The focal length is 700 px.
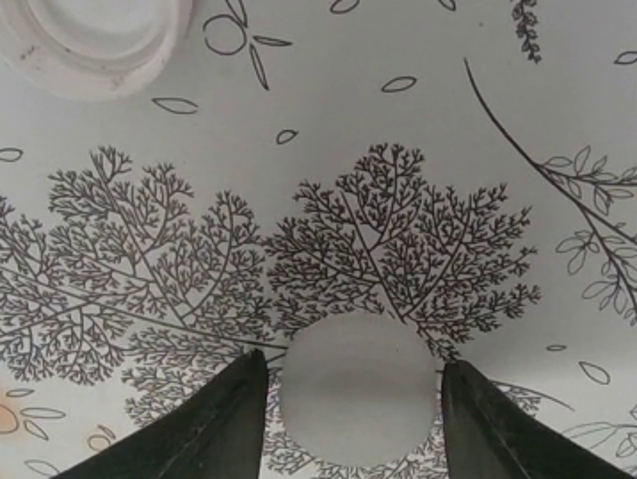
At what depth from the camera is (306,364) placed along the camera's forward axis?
0.137m

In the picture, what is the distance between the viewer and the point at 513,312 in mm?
138

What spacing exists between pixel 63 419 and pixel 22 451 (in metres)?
0.017

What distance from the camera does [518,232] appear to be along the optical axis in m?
0.129

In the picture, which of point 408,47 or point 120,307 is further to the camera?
point 120,307

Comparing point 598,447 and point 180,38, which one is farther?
point 598,447

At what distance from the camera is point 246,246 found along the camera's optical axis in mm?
135

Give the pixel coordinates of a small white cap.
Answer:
(356, 387)

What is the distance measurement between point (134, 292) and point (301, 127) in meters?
0.050

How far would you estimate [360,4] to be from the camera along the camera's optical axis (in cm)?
11.3

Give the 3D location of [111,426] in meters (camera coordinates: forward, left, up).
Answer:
(0.162, 0.048, -0.043)

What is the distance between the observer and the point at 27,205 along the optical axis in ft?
0.442

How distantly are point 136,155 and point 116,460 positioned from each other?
58 millimetres

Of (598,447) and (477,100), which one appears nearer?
(477,100)

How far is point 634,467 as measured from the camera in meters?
0.157

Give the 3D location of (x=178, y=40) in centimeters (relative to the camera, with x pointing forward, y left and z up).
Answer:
(10.9, 2.1, 3.0)

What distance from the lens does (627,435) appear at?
0.152 m

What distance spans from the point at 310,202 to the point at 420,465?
2.84 inches
